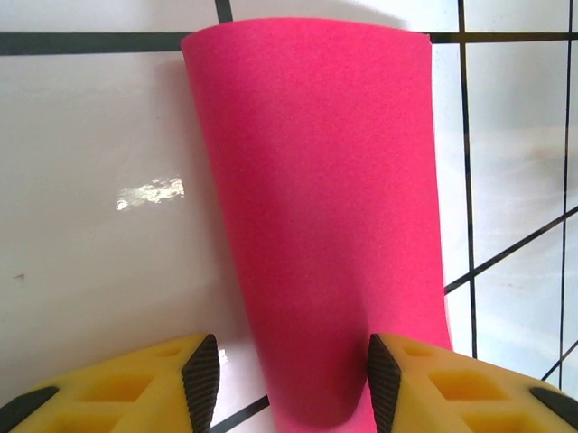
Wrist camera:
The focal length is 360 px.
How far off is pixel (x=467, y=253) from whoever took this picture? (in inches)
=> 6.2 inches
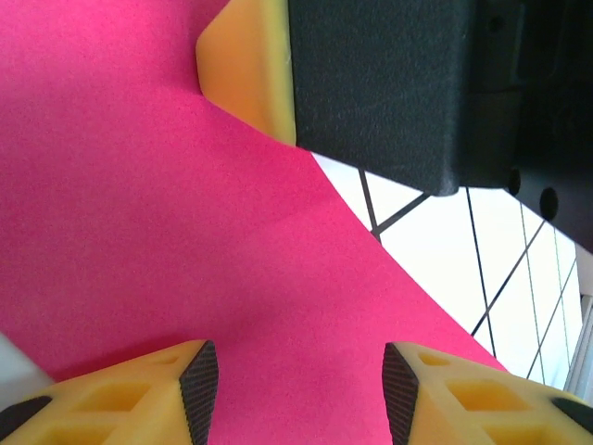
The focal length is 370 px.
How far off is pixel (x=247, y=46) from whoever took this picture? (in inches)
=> 3.0 inches
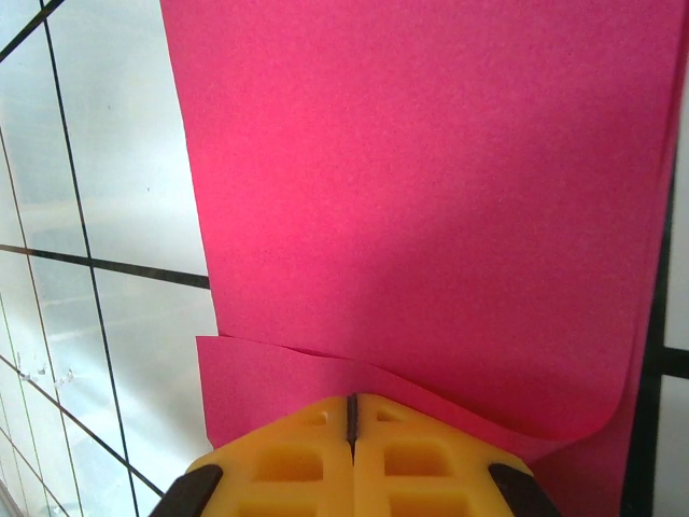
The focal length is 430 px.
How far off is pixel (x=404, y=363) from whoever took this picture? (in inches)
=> 3.3 inches
